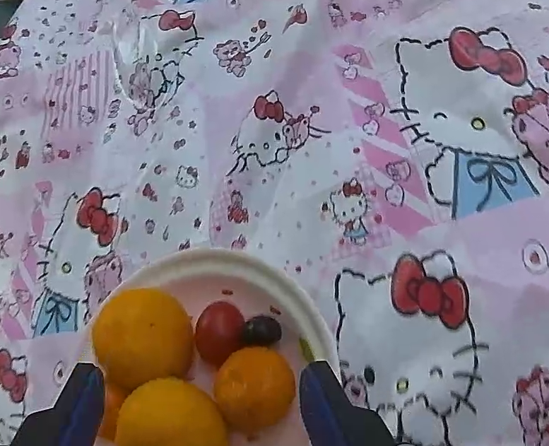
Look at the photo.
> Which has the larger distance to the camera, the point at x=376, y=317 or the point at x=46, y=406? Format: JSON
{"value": "point at x=46, y=406"}
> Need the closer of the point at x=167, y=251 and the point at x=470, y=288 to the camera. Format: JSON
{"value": "point at x=470, y=288"}
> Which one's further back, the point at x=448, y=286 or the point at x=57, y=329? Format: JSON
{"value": "point at x=57, y=329"}
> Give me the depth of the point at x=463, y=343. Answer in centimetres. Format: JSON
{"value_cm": 19.0}
